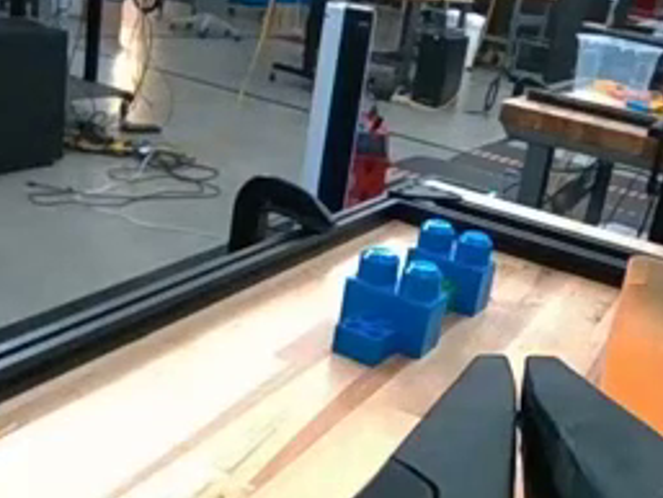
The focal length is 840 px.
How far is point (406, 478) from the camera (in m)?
0.071
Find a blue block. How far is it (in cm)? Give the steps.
Pixel: (460, 254)
Endpoints: (408, 252), (491, 280)
Size in pixels = sqrt((491 - 408)^2 + (280 - 252)^2) = 88 px
Actual size ≈ 6.5 cm
Depth = focal length * actual size / size in pixels = 840 * 6.5 / 88 = 62.0 cm
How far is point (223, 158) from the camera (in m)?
4.271
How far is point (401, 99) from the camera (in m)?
5.570
